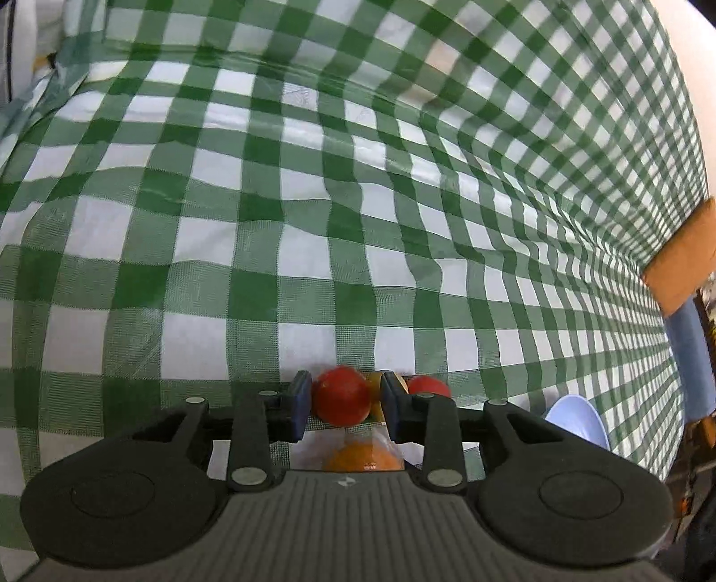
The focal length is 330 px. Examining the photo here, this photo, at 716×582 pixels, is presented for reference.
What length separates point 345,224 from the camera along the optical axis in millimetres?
224

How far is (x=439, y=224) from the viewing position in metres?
0.280

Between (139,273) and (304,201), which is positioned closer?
(139,273)

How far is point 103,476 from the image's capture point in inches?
1.90

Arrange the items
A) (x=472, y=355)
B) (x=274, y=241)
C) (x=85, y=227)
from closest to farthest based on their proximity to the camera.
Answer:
(x=85, y=227)
(x=274, y=241)
(x=472, y=355)

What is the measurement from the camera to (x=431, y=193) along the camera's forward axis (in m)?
0.293

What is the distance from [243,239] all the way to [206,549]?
16.2 centimetres

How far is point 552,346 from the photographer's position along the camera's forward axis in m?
0.304

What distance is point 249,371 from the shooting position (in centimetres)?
15.6

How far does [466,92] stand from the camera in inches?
12.18

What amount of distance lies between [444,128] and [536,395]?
31.2 centimetres

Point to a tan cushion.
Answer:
(680, 254)

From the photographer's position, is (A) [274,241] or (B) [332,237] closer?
(A) [274,241]

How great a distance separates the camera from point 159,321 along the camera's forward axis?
13.8 cm

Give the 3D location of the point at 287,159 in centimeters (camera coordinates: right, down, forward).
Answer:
(-4.5, -10.1, 22.4)

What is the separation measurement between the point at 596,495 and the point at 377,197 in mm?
241

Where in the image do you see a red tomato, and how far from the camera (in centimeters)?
(341, 396), 14.6 centimeters

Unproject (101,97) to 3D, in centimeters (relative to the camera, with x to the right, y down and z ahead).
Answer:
(-18.7, -15.2, 16.4)

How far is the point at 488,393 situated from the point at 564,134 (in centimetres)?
39.9
